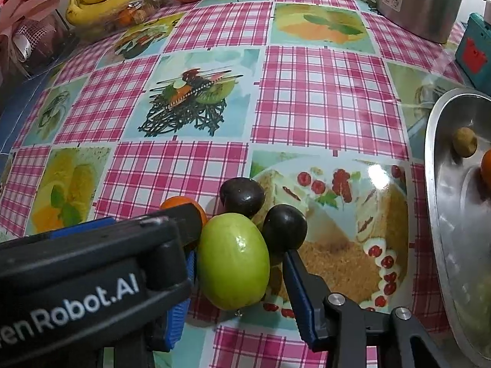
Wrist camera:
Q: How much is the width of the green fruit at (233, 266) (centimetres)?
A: 3 centimetres
